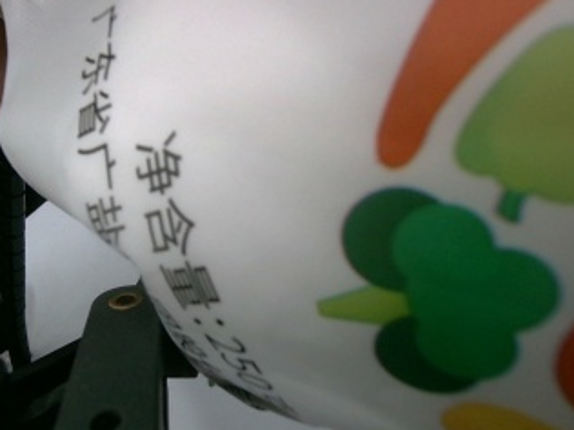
Q1. Which one's further back, the spot at pixel <66, 320> or the spot at pixel <362, 244>?
Options: the spot at pixel <66, 320> | the spot at pixel <362, 244>
A1. the spot at pixel <66, 320>

Q2. Which one's further back, the spot at pixel <133, 336> or the spot at pixel <197, 410>?
Options: the spot at pixel <133, 336> | the spot at pixel <197, 410>
A2. the spot at pixel <197, 410>

Q3. Calculate the distance from the spot at pixel <93, 274> to the spot at pixel <133, 336>.
Options: 364 millimetres | 212 millimetres
A3. 212 millimetres

Q4. How far from the camera would you say the spot at pixel <157, 106> is?
Options: 20 millimetres | 34 millimetres | 57 millimetres | 12 millimetres
A4. 57 millimetres

Q5. Need the closer of the spot at pixel <93, 274> and the spot at pixel <184, 405> to the camera.
Options: the spot at pixel <184, 405> | the spot at pixel <93, 274>
A5. the spot at pixel <184, 405>

